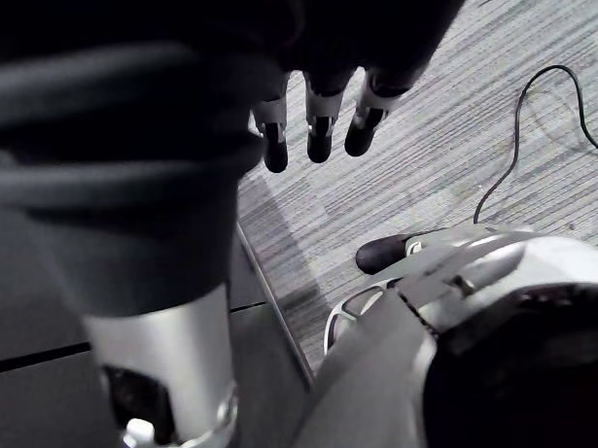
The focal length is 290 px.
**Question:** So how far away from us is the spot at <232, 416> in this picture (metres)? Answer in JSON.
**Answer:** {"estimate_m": 0.083}

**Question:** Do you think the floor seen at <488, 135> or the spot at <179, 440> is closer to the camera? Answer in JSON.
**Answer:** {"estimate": "spot at <179, 440>"}

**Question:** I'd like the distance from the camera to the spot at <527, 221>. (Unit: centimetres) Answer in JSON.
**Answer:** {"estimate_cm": 54.2}

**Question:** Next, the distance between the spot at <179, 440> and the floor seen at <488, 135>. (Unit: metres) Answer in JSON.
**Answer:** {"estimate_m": 0.674}

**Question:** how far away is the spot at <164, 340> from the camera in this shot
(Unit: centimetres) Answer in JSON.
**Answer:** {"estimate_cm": 6.3}

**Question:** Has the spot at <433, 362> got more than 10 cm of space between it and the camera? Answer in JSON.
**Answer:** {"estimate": true}

